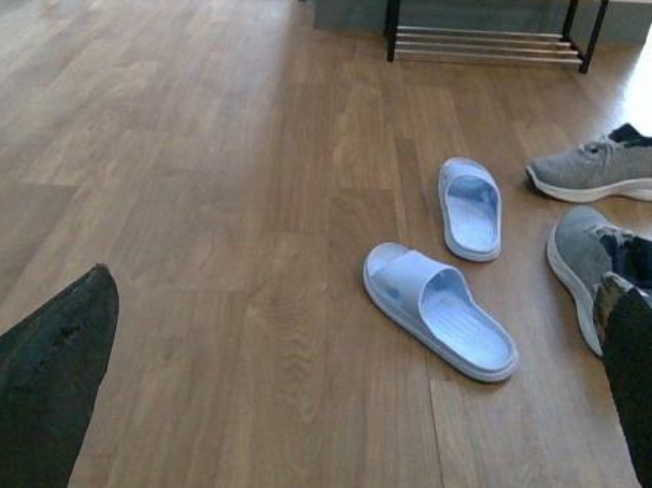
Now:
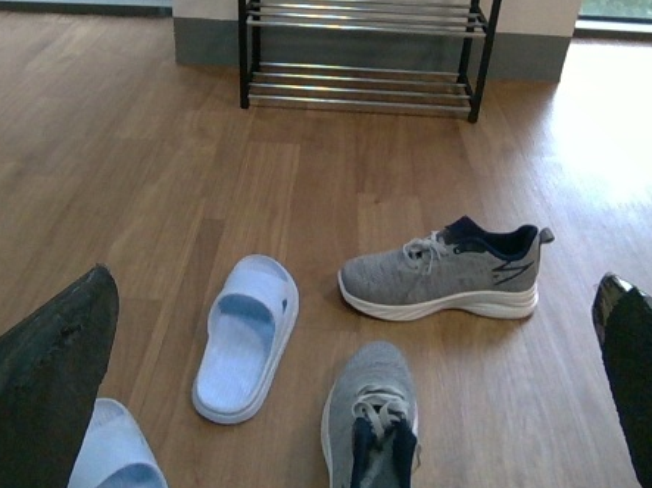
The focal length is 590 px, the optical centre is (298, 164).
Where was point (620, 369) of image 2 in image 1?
on the gripper
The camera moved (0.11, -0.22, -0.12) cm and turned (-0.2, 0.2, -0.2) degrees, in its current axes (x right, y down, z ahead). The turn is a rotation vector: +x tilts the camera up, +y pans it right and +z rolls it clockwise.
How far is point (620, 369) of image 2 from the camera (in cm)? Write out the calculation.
Match in image 1: it moves with the camera, so can't triangulate
Depth: about 8.9 cm
